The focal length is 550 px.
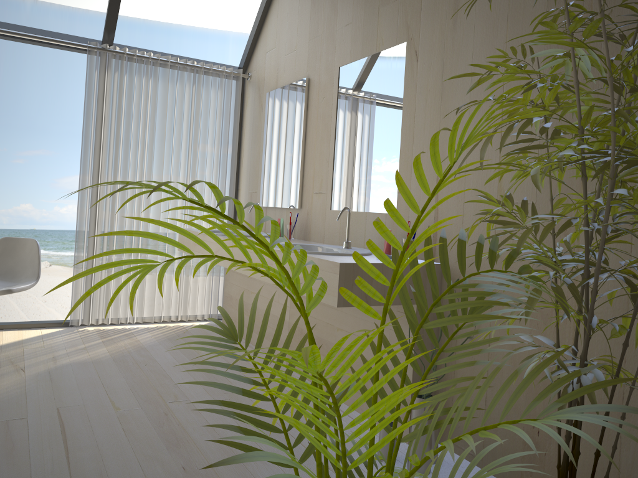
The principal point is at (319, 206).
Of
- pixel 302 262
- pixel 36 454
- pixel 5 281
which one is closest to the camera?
pixel 302 262

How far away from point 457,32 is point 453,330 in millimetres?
1295

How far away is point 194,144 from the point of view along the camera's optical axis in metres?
4.42

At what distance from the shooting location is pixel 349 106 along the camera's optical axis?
10.5ft

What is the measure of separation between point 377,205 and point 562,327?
1.21 m

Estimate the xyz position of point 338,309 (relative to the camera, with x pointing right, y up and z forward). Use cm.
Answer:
(10, -55, 291)

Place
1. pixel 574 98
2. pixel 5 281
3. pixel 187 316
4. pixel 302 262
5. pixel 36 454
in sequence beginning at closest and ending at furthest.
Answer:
pixel 302 262 → pixel 574 98 → pixel 36 454 → pixel 5 281 → pixel 187 316

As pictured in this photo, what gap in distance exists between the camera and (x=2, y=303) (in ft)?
42.1

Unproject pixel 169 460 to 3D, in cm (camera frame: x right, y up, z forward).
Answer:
(-56, -96, 207)

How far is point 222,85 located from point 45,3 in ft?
36.2

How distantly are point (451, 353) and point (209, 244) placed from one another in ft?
6.19

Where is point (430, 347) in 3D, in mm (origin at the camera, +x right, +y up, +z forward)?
(487, -617, 2400)

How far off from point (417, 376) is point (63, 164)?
1291 cm

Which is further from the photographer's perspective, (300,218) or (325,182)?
(300,218)

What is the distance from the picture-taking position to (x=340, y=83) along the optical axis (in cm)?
330

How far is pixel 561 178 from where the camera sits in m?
1.37

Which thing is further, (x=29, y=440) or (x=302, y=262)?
(x=29, y=440)

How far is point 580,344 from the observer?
5.98 ft

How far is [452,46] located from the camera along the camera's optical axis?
245 cm

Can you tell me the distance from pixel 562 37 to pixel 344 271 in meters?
1.35

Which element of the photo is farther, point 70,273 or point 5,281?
point 70,273

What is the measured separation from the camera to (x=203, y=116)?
14.6ft

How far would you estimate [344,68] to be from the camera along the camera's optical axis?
3268 mm
